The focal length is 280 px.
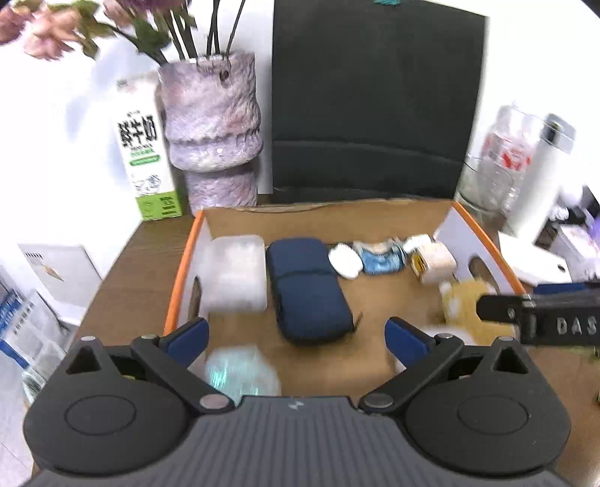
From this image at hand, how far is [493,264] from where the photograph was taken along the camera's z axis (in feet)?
0.84

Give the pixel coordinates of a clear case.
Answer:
(234, 270)

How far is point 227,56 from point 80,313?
45.03 inches

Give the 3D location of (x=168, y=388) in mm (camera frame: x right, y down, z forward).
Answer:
(-35, 38, 64)

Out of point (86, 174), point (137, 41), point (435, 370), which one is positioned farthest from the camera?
point (86, 174)

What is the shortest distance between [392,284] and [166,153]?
13.64 inches

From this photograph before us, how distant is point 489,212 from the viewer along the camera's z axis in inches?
13.84

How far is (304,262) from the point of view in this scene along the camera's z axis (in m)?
0.29

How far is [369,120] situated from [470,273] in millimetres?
220

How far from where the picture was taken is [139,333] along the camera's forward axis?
26.3 centimetres

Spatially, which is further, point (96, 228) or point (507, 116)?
point (96, 228)

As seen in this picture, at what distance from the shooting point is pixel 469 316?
21.8cm

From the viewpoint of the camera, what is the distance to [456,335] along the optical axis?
209mm

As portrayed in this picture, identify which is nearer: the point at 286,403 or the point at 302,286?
the point at 286,403

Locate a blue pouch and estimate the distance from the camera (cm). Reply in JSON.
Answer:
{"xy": [308, 284], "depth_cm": 27.4}

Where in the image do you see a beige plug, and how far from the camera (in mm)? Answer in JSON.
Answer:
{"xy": [435, 262], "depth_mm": 296}

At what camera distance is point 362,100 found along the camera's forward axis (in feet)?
0.92

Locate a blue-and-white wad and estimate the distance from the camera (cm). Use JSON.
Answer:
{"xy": [381, 257], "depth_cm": 32.4}

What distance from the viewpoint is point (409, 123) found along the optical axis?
0.953 ft

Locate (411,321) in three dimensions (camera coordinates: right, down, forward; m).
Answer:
(0.121, 0.076, 0.273)

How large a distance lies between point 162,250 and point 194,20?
0.978 feet

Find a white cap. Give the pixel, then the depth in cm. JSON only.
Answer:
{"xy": [345, 260], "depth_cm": 31.1}
